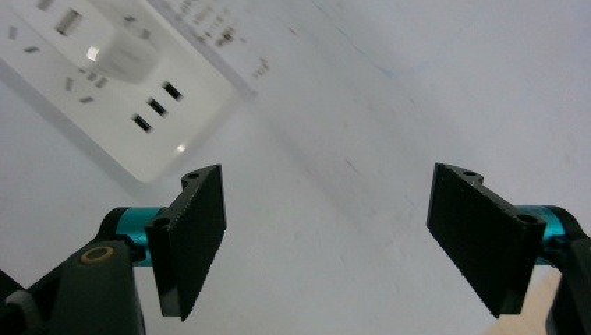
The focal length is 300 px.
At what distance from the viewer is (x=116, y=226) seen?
75mm

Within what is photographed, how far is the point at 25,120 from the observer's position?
21.1 cm

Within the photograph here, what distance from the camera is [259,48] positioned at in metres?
0.21

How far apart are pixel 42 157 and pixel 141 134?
90 millimetres

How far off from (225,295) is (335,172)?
0.13 m

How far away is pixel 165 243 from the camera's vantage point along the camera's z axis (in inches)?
2.67

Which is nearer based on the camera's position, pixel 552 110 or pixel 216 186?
pixel 216 186

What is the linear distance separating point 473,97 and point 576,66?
8.3 cm

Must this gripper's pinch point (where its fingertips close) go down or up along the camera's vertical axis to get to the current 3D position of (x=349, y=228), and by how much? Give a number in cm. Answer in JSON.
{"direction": "down", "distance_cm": 3.8}

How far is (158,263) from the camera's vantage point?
2.70 inches

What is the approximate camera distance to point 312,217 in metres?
0.23

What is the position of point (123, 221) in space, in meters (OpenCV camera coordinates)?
(-0.044, 0.014, 0.077)

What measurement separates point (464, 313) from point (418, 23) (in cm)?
23.2

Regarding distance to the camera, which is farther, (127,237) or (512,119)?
(512,119)

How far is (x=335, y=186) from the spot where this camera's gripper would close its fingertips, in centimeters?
11.9

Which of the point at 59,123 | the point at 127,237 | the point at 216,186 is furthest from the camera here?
the point at 59,123

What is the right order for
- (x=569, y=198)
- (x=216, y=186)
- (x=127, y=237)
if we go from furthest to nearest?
(x=569, y=198) > (x=216, y=186) > (x=127, y=237)

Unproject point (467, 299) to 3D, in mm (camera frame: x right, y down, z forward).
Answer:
(142, 107, 246)

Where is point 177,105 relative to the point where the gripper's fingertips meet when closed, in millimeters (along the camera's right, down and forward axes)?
(-81, -47, 75)

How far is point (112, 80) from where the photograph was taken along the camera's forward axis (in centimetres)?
18.4

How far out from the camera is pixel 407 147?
0.23 m

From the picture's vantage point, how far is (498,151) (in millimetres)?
233

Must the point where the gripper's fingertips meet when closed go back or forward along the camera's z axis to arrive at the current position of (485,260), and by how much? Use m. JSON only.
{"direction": "back", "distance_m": 0.033}

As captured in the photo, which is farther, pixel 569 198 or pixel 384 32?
pixel 569 198

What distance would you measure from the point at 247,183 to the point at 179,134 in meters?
0.06

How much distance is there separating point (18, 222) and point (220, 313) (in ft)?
0.53

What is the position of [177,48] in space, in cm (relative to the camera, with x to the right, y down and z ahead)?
(-7.1, -7.3, 18.4)
